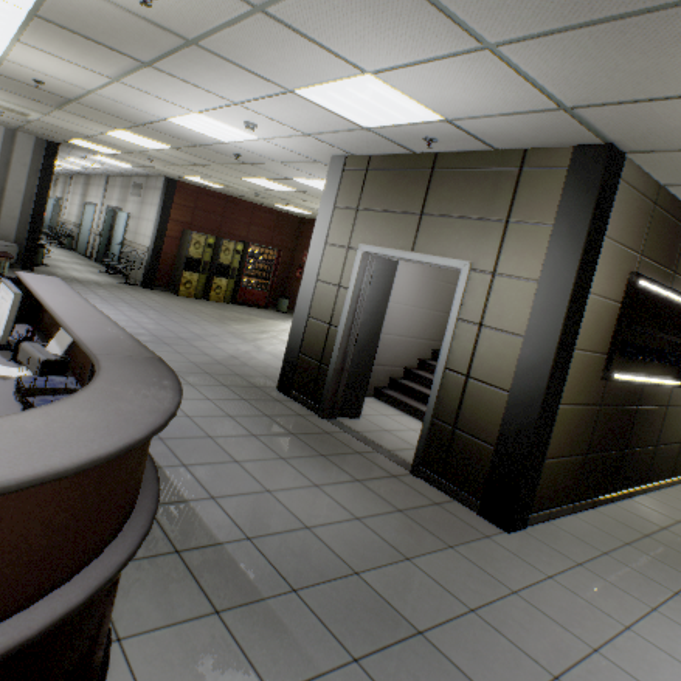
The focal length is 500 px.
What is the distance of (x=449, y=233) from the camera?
202 inches

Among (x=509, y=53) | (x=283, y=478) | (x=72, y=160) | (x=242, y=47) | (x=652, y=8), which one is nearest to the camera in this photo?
(x=652, y=8)

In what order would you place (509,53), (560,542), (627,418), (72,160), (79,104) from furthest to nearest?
(72,160) → (79,104) → (627,418) → (560,542) → (509,53)

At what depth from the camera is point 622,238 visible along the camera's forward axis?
4.70m

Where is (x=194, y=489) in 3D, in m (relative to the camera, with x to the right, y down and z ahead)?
(-1.09, 1.08, 3.70)

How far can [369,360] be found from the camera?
646cm

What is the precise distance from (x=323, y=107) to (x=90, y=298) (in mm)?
7652

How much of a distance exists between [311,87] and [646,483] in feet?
20.3

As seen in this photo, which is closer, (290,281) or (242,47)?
(242,47)

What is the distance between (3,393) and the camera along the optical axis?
2.47 meters

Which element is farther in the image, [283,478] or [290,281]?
[290,281]

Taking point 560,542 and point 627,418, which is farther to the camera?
point 627,418

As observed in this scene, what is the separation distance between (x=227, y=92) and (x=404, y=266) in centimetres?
393

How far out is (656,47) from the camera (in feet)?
8.47

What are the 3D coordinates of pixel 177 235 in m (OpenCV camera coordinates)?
(-4.86, -3.16, 14.03)

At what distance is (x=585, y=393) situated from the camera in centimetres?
497

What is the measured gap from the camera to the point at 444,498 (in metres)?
4.87

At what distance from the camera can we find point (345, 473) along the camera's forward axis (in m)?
4.77

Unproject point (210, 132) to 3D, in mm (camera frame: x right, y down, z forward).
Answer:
(-1854, -2960, 6592)

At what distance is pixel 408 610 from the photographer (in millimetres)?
3116

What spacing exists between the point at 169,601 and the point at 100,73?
5098 mm

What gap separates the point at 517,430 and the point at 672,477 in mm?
4357

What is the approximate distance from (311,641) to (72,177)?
24.7 meters
